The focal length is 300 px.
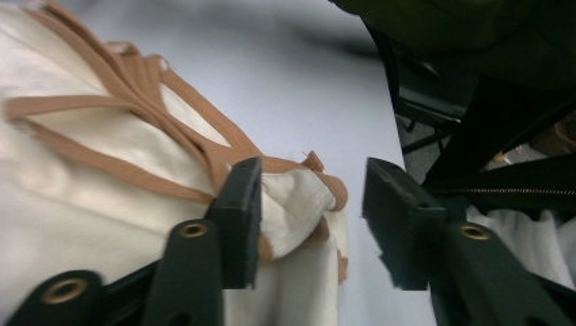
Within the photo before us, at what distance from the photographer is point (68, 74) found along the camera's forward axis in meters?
0.15

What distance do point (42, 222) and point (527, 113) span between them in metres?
0.42

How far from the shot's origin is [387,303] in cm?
14.2

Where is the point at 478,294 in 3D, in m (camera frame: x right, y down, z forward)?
(0.033, 0.022, 0.050)

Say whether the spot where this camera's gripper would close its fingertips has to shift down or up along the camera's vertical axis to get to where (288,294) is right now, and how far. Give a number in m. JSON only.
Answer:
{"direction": "down", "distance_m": 0.040}

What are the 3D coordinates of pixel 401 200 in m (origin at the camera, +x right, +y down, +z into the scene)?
(0.029, 0.010, 0.076)

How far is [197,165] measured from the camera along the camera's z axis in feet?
0.48

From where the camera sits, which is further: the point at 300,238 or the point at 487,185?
the point at 487,185

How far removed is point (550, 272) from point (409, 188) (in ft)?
0.71

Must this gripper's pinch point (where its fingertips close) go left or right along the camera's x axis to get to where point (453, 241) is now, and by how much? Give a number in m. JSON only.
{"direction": "right", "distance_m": 0.026}

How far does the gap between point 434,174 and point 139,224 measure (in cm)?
40.6

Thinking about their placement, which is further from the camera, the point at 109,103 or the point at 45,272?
the point at 109,103

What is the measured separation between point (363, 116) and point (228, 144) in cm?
10.5

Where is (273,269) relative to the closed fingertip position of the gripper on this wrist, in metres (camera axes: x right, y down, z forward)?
(-0.015, 0.036, 0.006)

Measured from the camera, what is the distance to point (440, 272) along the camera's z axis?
2.75 inches

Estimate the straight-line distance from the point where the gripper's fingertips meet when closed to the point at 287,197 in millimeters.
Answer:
19

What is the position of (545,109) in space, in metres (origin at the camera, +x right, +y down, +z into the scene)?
(0.280, -0.059, 0.318)

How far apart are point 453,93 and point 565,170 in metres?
0.52

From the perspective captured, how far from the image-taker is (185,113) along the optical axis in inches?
6.69

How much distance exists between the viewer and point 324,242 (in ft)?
0.37

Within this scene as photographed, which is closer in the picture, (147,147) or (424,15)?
(147,147)

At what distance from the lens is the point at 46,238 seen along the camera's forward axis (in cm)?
9.8

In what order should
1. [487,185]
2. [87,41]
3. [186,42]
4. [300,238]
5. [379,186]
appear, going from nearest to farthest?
[379,186]
[300,238]
[87,41]
[186,42]
[487,185]

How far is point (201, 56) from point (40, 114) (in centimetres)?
11.2

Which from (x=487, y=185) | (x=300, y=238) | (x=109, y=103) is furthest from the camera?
(x=487, y=185)

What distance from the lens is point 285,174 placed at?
15.1 centimetres

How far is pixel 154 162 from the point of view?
0.14m
